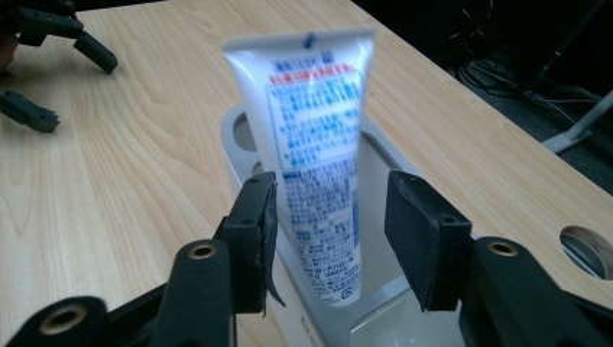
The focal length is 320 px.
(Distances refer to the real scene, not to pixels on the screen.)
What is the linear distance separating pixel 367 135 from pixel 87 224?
216 mm

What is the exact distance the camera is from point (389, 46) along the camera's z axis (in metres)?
0.451

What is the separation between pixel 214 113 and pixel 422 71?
279mm

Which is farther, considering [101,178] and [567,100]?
[567,100]

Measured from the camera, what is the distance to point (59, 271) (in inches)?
8.34

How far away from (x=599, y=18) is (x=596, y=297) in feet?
6.141

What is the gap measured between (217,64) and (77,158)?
7.22 inches

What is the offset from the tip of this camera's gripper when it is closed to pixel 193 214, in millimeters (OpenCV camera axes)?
(-99, 26, 137)

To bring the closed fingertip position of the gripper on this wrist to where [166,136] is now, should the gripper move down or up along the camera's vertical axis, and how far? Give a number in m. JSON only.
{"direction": "up", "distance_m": 0.041}

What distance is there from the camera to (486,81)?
165.7 cm

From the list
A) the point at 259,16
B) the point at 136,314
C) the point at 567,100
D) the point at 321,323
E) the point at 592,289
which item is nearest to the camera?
the point at 136,314

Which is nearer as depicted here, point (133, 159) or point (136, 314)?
point (136, 314)

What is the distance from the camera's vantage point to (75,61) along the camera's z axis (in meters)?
0.350

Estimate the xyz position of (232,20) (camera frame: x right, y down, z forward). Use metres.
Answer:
(-0.104, -0.215, 0.443)

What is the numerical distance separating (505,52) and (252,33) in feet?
6.267

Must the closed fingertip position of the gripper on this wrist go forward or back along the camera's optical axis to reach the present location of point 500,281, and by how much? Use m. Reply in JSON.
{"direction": "back", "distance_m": 0.056}

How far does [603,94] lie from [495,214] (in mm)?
1947

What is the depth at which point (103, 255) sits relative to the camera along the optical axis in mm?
221

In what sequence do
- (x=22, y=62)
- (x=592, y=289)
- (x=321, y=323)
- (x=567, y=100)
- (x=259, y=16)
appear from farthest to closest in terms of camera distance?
(x=567, y=100) → (x=259, y=16) → (x=22, y=62) → (x=592, y=289) → (x=321, y=323)

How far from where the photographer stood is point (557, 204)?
30.2 centimetres

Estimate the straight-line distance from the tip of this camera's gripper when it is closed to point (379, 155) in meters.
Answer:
0.064

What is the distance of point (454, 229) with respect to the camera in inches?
2.66

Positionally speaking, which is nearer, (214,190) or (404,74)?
(214,190)

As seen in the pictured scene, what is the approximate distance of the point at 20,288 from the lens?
203 millimetres

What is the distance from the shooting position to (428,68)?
42.6 cm

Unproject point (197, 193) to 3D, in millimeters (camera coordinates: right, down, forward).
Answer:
(-91, 17, 262)

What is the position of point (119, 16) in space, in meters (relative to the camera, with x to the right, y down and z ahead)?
(-0.249, -0.209, 0.416)
